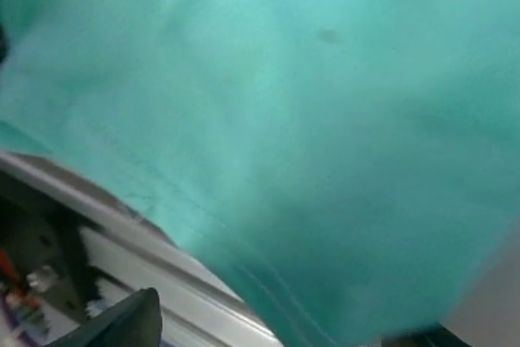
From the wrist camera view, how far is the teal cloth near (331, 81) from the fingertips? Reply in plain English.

The teal cloth near (331, 81) lies roughly 2.5 in from the fingertips.

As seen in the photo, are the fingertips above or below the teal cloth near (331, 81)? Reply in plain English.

The fingertips appear below the teal cloth near (331, 81) in the photo.

